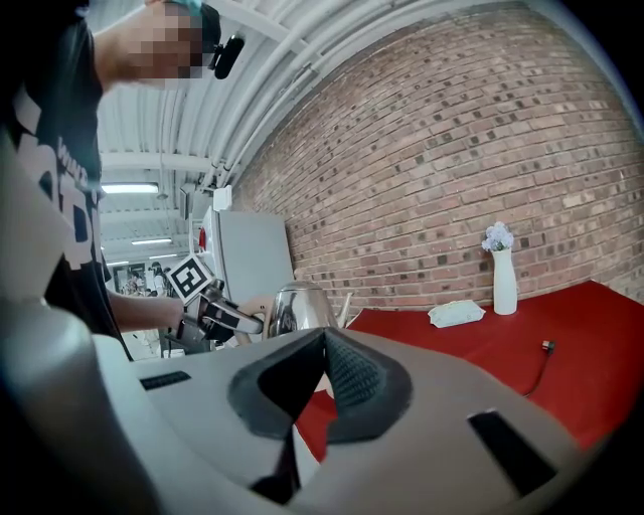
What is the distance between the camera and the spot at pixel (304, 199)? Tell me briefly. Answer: Maybe 1109 millimeters.
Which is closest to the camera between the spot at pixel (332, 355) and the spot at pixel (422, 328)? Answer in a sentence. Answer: I'd say the spot at pixel (332, 355).
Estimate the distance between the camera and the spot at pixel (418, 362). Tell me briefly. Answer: 58 millimeters from the camera.
